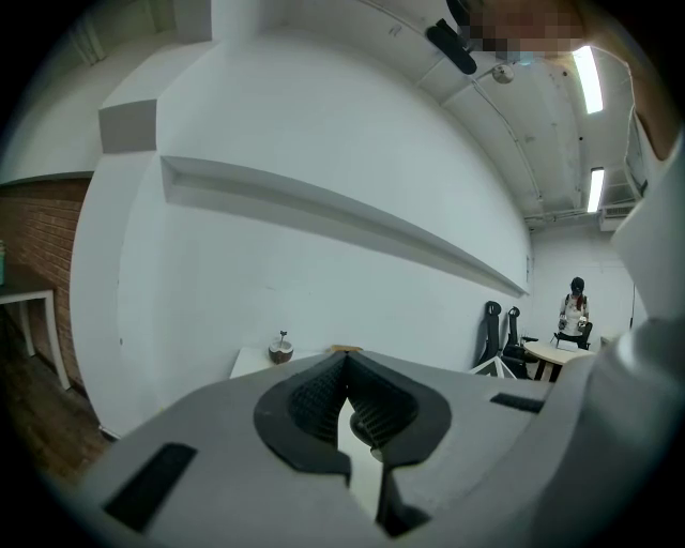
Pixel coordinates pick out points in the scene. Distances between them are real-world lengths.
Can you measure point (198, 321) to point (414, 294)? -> 121.2 centimeters
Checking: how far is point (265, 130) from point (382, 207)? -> 63.5 centimeters
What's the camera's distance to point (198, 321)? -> 56.3 centimeters
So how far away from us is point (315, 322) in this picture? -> 77.0 centimeters
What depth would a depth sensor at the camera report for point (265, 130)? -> 51.6 centimeters
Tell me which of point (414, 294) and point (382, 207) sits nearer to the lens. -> Point (382, 207)
